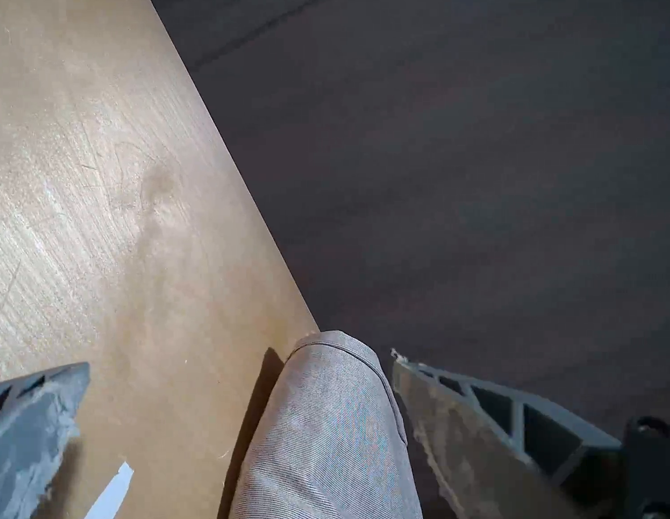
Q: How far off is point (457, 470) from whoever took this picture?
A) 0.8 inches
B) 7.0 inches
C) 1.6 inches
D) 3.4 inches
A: D
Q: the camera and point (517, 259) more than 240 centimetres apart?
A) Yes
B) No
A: B
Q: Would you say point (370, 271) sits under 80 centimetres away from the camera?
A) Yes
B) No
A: B
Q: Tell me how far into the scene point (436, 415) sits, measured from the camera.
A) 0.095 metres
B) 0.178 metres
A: A
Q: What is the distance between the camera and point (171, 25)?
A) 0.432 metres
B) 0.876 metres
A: B
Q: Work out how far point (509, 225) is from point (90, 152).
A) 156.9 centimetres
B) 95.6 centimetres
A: B
